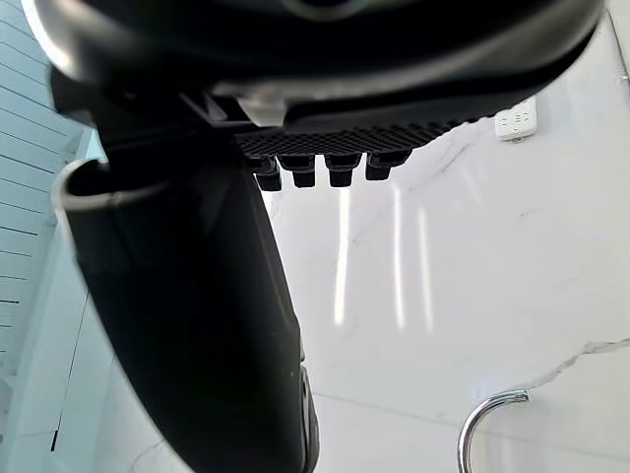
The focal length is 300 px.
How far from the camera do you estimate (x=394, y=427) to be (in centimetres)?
61.2

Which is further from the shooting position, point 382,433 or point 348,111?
point 382,433

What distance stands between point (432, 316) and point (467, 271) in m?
0.116

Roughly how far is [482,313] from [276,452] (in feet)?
1.978

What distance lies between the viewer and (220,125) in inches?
2.45

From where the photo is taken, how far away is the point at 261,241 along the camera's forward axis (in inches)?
2.23

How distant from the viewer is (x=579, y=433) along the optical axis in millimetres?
447

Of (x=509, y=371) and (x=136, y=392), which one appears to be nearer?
(x=136, y=392)

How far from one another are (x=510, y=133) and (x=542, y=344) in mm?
405

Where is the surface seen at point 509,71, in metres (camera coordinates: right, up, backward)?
(0.031, 0.027, -0.048)

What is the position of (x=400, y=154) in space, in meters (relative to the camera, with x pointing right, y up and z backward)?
(0.026, 0.028, -0.097)

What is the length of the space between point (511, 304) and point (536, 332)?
0.058 m

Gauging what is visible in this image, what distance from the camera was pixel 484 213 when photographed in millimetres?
613

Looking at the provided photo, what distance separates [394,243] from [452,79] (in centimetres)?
68.5

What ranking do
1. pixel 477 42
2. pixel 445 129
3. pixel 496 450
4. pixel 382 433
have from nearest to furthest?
pixel 477 42 < pixel 445 129 < pixel 496 450 < pixel 382 433

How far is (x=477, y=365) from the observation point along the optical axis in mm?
551

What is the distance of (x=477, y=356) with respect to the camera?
555mm

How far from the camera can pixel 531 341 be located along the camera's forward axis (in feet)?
1.685

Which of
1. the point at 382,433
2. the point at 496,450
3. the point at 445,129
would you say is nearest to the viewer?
the point at 445,129

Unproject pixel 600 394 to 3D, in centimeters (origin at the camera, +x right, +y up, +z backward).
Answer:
(42.6, -23.5, -44.4)

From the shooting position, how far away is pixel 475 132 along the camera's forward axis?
66.6cm

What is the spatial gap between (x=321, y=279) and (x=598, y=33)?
2.585ft

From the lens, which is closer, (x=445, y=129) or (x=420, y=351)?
(x=445, y=129)
